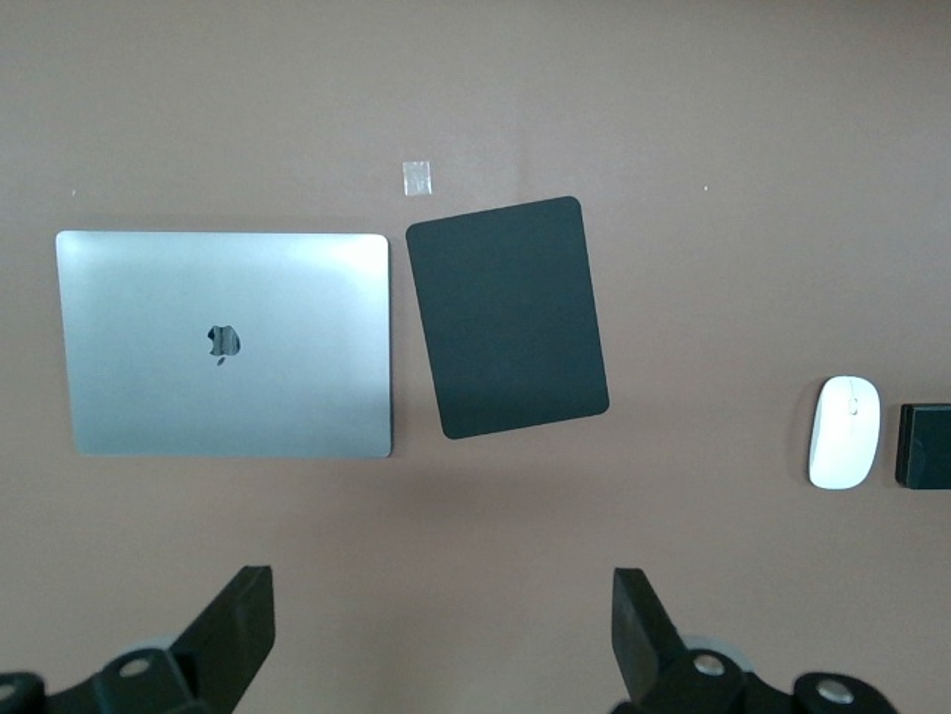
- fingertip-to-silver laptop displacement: 24 cm left; 5 cm up; 38 cm forward
